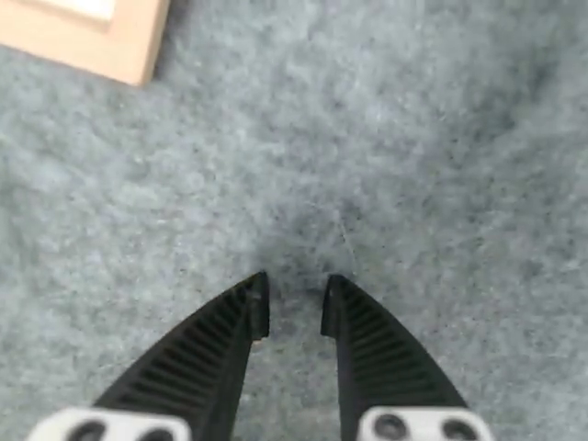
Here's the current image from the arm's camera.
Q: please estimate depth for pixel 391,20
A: 10.5 centimeters
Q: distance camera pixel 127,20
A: 9.3 centimeters
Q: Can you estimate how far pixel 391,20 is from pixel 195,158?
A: 6.1 centimeters
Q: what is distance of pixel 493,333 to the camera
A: 12.9 centimeters
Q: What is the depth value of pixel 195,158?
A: 11.0 centimeters
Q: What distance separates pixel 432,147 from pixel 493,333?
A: 6.2 centimeters
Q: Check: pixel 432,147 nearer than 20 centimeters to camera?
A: yes
